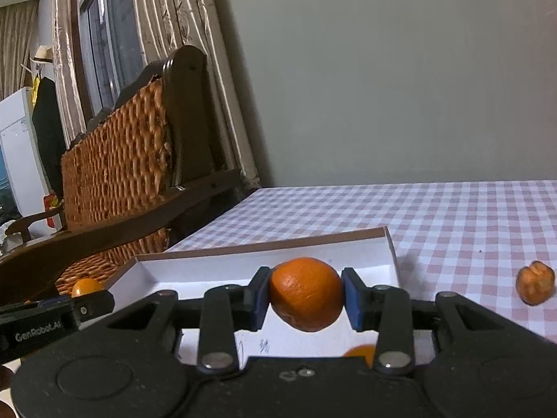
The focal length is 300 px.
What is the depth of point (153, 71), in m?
0.694
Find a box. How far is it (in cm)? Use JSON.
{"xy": [389, 247], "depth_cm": 25.9}
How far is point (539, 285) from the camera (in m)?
0.177
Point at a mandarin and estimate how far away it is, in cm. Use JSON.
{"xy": [306, 293], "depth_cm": 11.9}
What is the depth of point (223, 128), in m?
0.716
